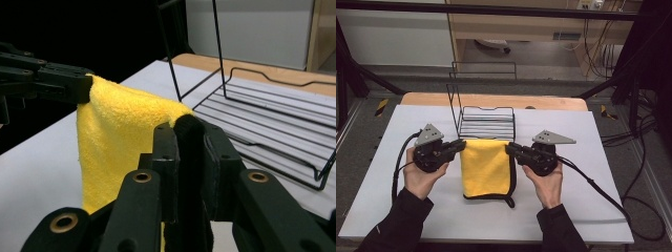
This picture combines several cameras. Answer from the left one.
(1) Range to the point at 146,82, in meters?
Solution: 0.556
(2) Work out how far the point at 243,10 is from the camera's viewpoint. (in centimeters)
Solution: 143.1
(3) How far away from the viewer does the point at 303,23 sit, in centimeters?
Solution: 124.3
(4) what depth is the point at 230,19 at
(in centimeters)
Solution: 152.5
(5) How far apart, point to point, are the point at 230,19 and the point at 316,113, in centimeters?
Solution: 139.2
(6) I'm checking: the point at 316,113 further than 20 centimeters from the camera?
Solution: yes
